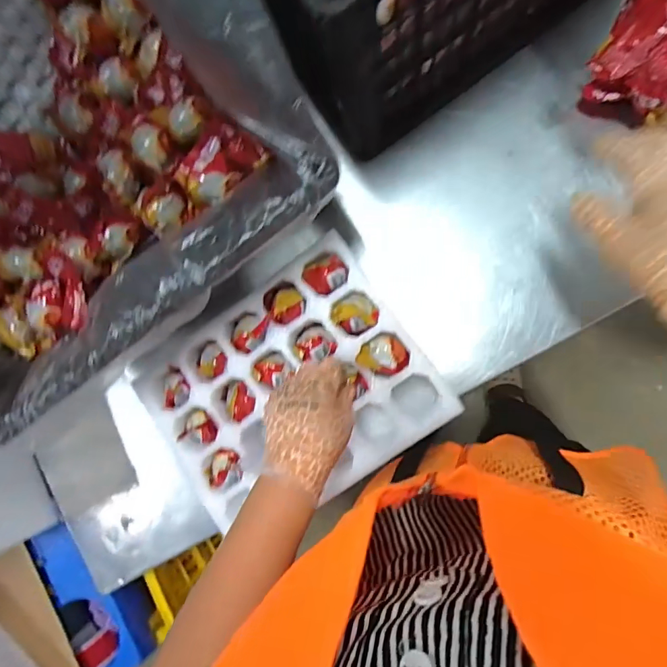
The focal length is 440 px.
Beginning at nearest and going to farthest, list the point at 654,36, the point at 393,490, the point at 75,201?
1. the point at 393,490
2. the point at 654,36
3. the point at 75,201

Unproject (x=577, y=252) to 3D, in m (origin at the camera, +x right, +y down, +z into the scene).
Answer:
(0.275, -0.091, 0.497)

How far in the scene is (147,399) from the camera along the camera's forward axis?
1.701ft

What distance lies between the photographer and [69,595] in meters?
0.643

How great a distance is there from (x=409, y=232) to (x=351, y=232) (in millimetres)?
77

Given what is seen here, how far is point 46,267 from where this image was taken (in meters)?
0.484

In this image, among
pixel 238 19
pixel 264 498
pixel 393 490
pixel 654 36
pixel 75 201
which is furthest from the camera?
pixel 75 201

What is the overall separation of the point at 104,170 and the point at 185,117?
103mm

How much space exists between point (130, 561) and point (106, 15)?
2.129ft

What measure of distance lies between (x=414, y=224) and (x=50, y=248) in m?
0.426

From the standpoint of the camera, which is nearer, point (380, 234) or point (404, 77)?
point (404, 77)

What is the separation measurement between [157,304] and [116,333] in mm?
53

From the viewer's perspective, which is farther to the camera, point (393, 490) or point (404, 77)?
point (404, 77)

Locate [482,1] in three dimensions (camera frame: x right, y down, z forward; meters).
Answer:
(0.141, -0.314, 0.418)

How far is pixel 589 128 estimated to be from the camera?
0.502 metres

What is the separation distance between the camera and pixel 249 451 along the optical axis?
0.495m

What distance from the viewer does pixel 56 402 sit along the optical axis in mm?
435

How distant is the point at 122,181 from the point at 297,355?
0.872 ft

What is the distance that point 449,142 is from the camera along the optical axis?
1.739ft

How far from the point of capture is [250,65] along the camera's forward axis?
12.62 inches

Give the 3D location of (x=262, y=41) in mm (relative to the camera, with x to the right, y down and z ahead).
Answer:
(-50, -207, 313)

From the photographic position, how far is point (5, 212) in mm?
495

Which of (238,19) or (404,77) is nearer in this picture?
(238,19)
